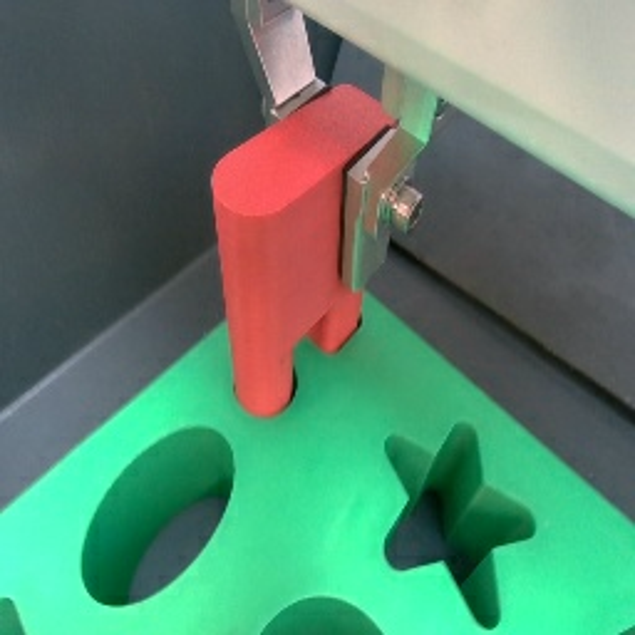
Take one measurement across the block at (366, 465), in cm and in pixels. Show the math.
True size ≈ 19.4 cm
Edge pixels: (58, 465), (564, 465)
Size in the image = 564 - 58 = 506 px
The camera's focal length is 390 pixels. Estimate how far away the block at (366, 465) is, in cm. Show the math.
Distance = focal length · true size / size in the image = 390 · 19.4 / 506 = 15.0 cm
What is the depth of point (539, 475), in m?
0.149
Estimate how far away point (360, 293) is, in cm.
17.1
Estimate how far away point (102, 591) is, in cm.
13.7
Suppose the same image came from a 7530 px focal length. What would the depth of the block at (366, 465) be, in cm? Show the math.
Distance = focal length · true size / size in the image = 7530 · 19.4 / 506 = 288.7 cm
